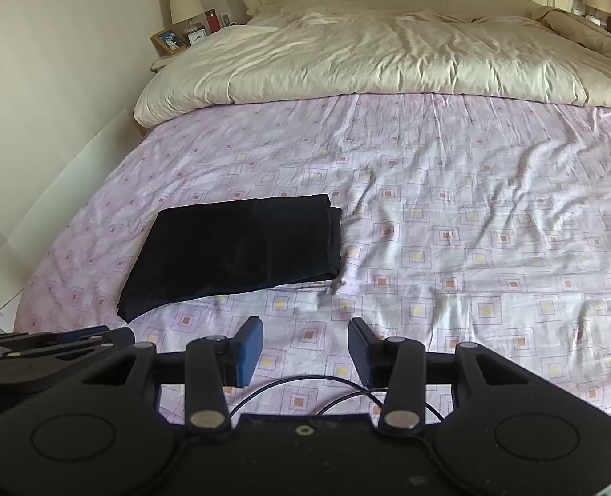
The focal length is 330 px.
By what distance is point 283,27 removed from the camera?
1109mm

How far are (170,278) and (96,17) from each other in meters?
1.65

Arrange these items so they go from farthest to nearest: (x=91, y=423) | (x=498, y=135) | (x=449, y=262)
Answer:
(x=498, y=135) → (x=449, y=262) → (x=91, y=423)

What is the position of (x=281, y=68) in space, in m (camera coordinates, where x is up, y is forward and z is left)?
(0.452, 0.748, 0.062)

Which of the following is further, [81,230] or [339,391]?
[81,230]

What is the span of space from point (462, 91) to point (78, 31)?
5.465ft

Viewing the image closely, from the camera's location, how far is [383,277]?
40.8cm

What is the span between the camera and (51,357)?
0.365 ft

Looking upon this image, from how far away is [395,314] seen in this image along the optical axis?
37.5 cm

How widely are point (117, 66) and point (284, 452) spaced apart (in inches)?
76.26

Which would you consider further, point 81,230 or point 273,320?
point 81,230

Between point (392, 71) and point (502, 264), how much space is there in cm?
52.3

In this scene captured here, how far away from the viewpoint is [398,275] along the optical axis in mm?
405

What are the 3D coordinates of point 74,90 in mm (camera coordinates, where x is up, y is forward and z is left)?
(735, 1145, 1085)

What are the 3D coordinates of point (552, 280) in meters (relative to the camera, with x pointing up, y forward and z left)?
(-0.043, 0.346, -0.325)

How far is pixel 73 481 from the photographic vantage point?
0.108 feet

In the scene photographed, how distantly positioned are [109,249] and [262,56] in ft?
2.17

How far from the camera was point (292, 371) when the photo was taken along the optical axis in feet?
1.18

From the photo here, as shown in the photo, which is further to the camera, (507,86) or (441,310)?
(507,86)

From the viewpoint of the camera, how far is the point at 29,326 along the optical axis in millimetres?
457

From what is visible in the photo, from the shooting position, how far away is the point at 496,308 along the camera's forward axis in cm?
34.6

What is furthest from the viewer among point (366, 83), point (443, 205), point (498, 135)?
point (366, 83)

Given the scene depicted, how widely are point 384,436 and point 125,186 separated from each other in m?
0.79
